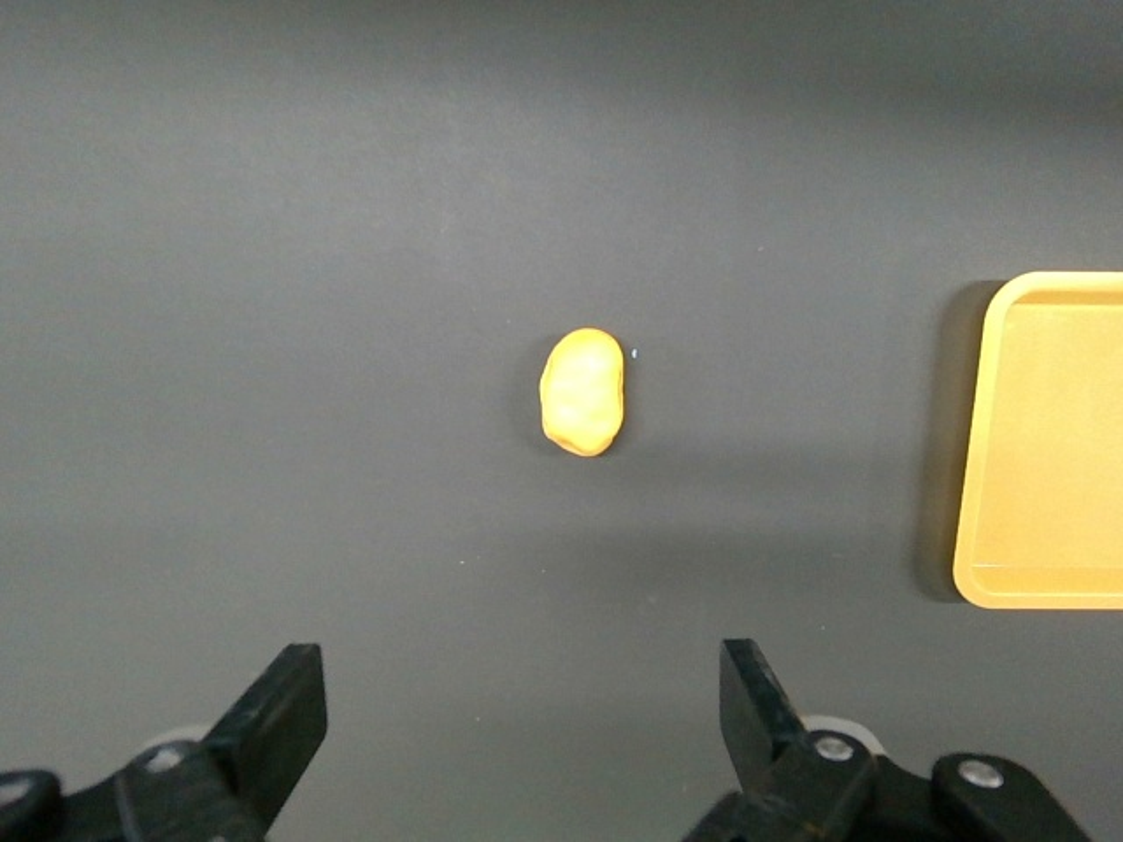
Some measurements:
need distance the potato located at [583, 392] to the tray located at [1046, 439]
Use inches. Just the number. 14.9
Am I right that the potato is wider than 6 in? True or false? False.
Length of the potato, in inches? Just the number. 3.6
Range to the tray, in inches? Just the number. 21.2
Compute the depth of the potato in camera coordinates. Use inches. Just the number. 19.0
